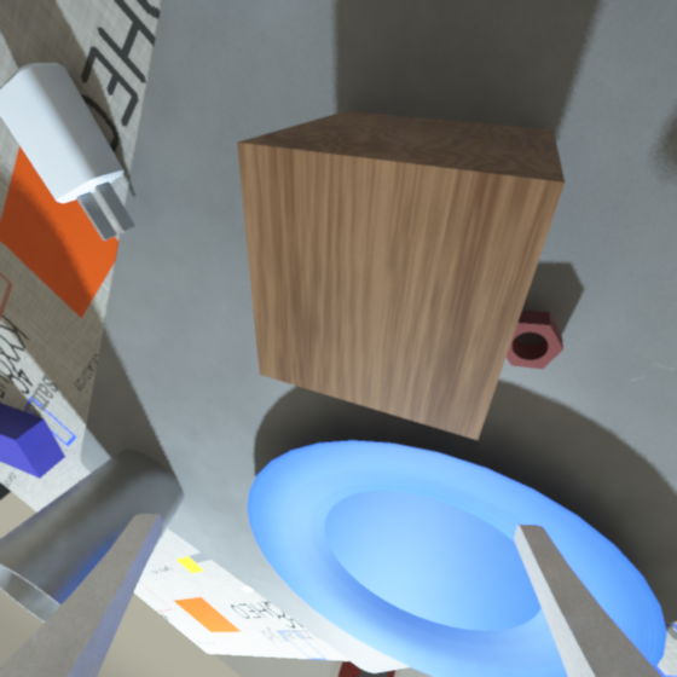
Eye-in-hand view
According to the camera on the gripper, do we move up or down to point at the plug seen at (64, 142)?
up
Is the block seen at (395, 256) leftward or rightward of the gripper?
right
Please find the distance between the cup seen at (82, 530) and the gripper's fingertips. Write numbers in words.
nineteen centimetres
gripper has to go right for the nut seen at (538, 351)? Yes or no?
yes
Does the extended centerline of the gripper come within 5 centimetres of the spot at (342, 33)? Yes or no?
no
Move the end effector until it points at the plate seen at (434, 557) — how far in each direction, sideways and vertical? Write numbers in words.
five centimetres right, nine centimetres down
